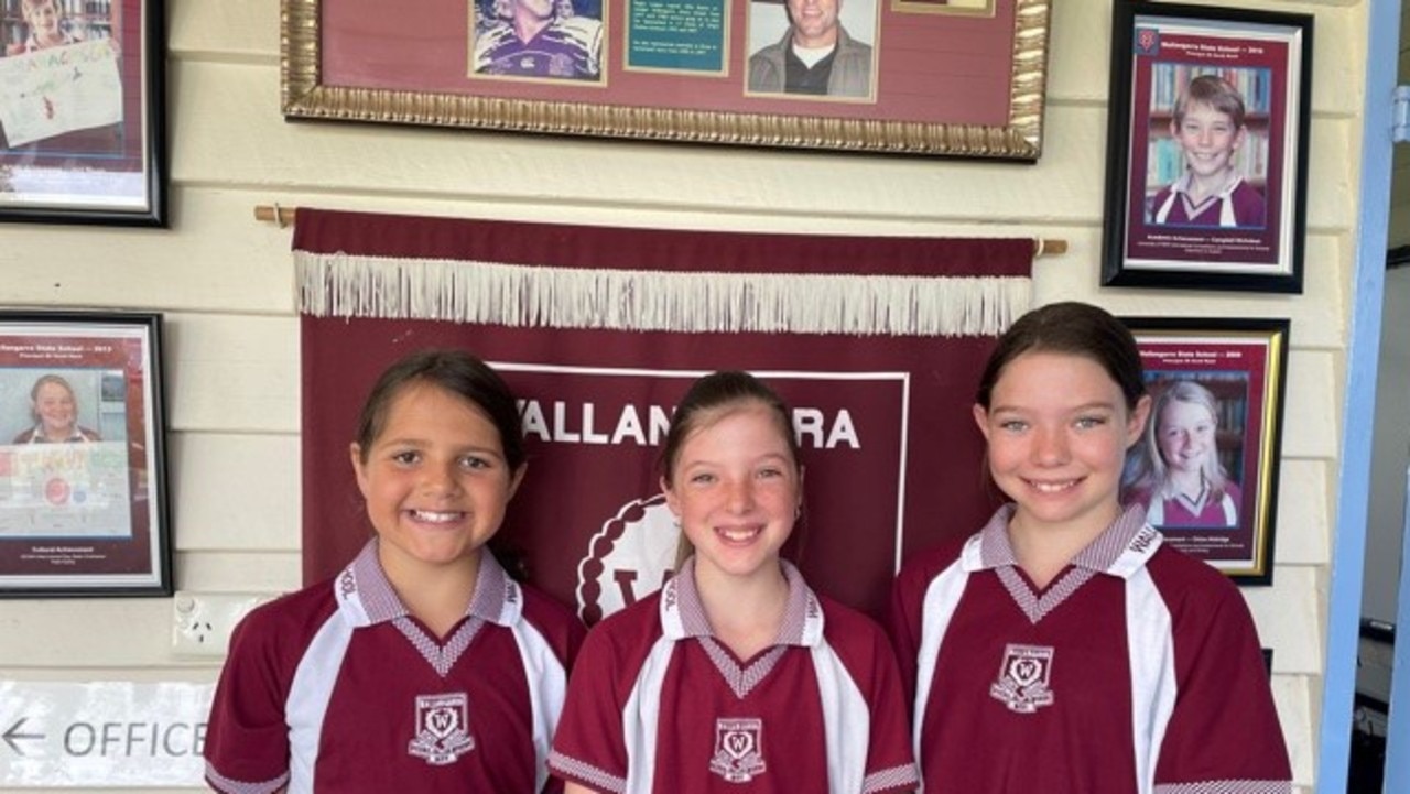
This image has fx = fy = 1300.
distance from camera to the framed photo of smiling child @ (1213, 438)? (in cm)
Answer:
159cm
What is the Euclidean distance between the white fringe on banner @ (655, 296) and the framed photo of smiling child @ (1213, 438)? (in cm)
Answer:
70cm
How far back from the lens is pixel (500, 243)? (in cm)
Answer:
150cm
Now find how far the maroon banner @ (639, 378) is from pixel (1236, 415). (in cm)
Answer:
73cm
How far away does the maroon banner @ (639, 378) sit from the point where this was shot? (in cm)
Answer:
152cm
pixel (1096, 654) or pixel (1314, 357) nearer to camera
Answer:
Pixel (1096, 654)
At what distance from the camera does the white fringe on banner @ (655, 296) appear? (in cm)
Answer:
151cm
